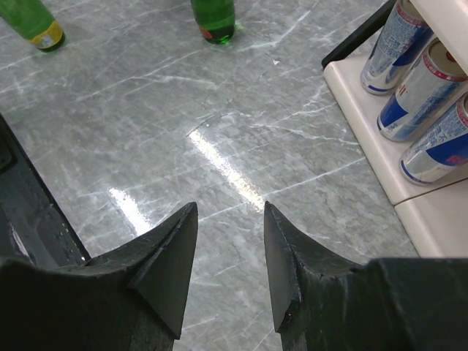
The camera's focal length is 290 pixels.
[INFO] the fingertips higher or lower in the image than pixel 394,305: Higher.
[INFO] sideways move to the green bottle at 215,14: 3.6 cm left.
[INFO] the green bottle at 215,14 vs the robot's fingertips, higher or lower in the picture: Higher.
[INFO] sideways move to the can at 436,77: 19.6 cm right.
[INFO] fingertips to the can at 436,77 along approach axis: 17.1 cm.
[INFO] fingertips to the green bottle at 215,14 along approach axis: 40.1 cm.
